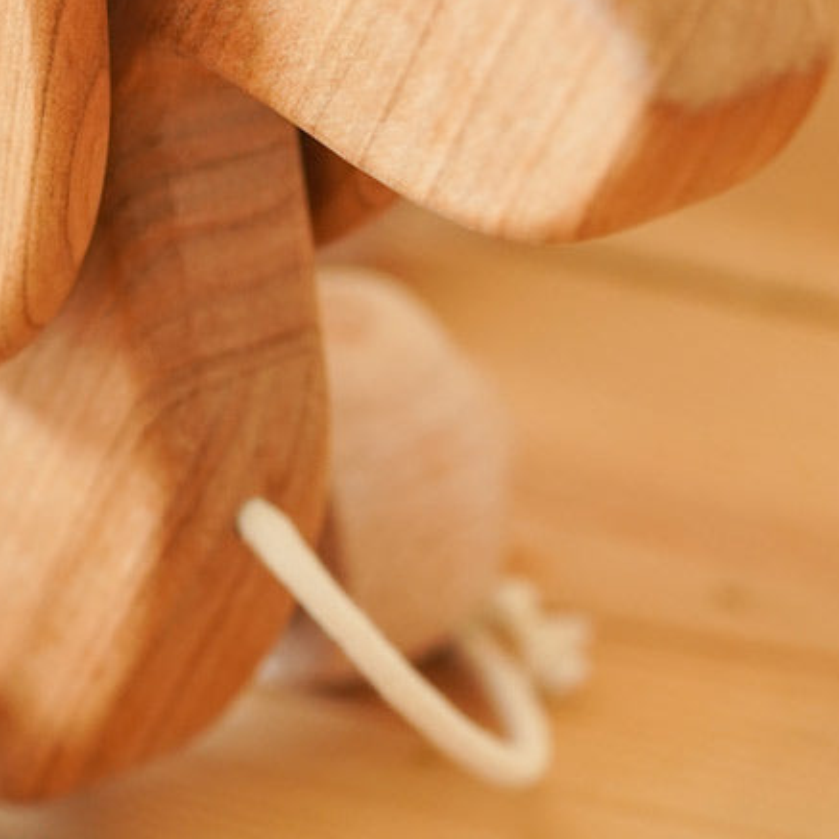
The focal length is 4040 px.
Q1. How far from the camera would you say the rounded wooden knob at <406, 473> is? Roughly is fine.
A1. approx. 33 cm

